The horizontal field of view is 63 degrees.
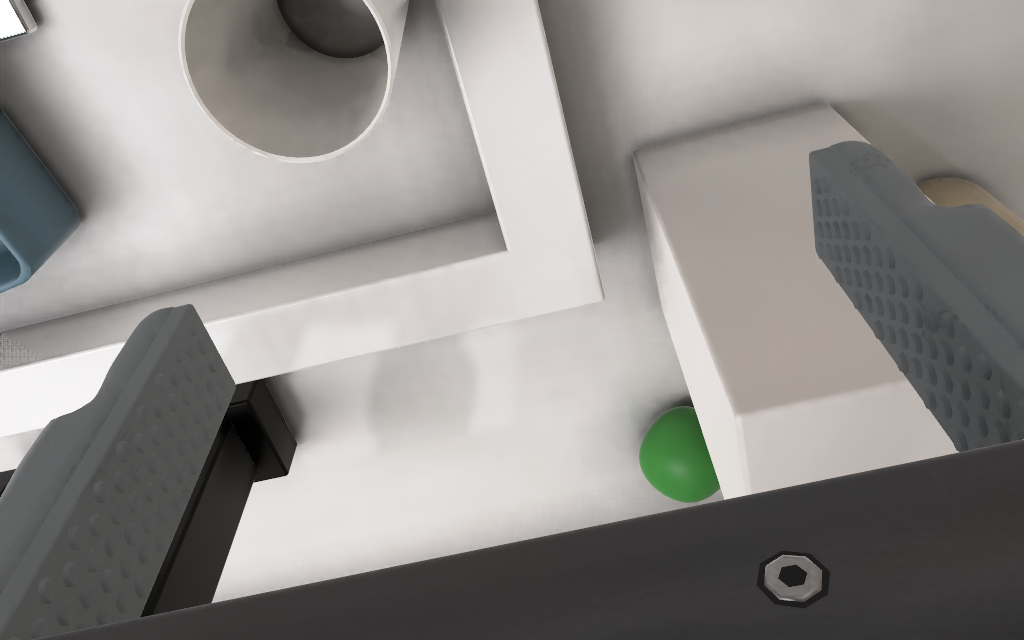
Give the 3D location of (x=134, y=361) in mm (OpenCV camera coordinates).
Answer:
(-62, 7, 138)

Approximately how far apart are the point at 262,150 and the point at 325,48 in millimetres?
111

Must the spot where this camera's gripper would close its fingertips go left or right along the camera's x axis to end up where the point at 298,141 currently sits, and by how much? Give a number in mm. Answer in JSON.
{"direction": "left", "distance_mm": 76}

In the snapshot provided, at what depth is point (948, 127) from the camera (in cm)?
43.2

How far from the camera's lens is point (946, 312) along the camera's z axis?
0.325ft

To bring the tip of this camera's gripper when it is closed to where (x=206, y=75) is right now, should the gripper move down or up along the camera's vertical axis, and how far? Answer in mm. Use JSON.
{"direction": "up", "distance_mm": 77}

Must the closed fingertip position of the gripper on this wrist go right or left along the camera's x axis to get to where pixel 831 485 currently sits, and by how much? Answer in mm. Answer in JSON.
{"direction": "right", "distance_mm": 26}

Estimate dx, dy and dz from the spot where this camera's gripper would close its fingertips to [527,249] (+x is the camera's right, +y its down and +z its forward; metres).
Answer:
(0.009, -0.025, 0.245)

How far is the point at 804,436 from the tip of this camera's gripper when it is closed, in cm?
14.2

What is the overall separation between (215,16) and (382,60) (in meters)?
0.077

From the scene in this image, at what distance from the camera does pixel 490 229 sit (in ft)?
1.384

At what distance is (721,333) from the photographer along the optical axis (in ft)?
0.935

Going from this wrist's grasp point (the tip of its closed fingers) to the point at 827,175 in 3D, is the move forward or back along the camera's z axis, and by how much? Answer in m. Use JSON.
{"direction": "back", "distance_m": 0.019}

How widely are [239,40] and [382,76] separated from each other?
5.6cm

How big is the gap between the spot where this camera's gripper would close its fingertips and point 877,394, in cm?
14.6

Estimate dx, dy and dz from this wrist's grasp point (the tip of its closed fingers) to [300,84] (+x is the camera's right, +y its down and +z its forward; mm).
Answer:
(-86, -90, 197)

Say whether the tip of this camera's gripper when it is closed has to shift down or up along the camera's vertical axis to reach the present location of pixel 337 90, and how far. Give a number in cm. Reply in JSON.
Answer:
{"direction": "up", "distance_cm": 8.8}

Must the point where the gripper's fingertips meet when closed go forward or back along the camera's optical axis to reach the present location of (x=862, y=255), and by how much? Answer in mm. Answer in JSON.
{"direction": "back", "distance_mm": 30}

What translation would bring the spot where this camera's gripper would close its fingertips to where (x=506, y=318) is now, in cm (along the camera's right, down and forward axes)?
(-0.1, 0.7, 26.6)

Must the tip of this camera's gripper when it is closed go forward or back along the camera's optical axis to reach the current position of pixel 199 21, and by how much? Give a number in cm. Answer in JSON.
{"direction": "forward", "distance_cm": 13.0}
